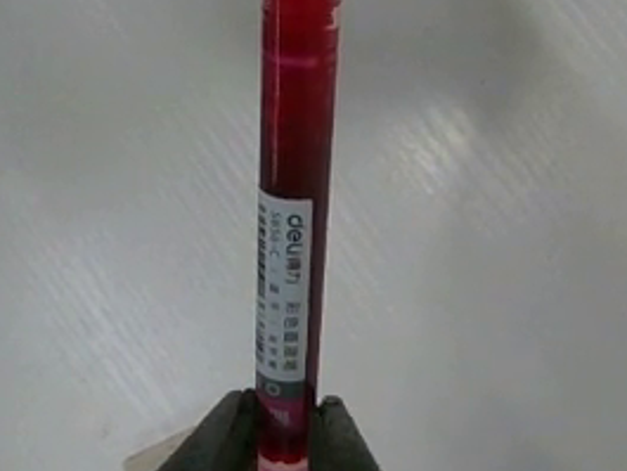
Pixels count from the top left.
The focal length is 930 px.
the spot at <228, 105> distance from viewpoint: 32.4 centimetres.
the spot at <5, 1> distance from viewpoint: 34.2 centimetres.
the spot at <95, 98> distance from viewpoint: 33.5 centimetres.
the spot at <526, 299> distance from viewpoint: 30.3 centimetres.
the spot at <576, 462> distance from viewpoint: 30.0 centimetres.
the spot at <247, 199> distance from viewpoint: 32.3 centimetres.
